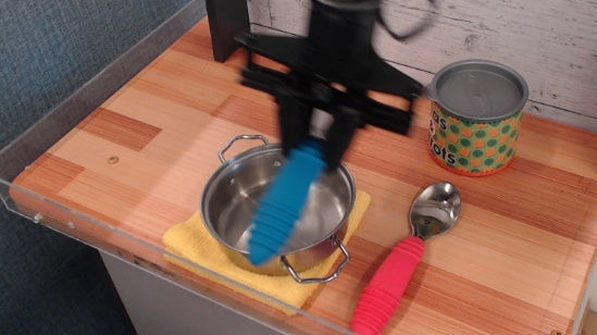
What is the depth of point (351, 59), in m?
0.34
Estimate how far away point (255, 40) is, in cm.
35.6
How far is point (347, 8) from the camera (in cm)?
30.9
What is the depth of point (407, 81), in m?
0.35
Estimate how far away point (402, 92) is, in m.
0.34
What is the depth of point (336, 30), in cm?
32.7
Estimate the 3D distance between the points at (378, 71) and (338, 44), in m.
0.03
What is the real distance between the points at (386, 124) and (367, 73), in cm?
3.1
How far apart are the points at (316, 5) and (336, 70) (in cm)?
3.5
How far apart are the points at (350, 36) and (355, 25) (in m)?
0.007
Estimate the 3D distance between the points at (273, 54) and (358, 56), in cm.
4.7
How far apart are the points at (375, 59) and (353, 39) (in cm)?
3.6
